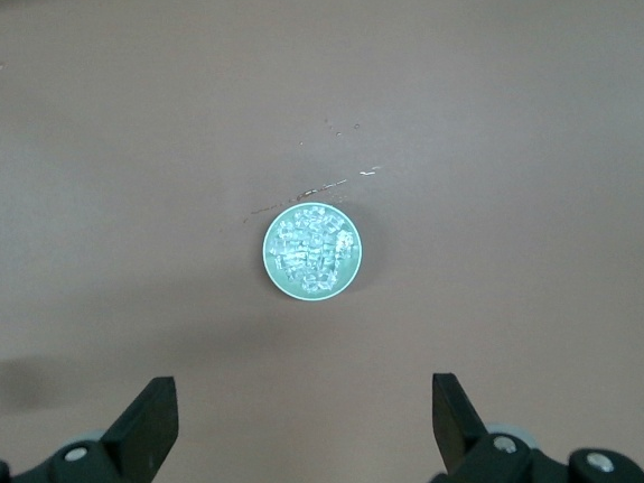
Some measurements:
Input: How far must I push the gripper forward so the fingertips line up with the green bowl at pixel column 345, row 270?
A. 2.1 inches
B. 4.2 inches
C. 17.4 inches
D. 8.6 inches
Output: C. 17.4 inches
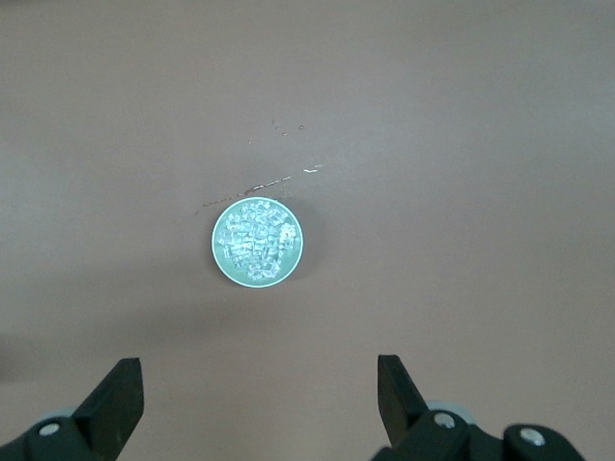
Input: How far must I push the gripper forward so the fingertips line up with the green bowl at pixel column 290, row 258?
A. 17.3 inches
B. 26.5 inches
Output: A. 17.3 inches
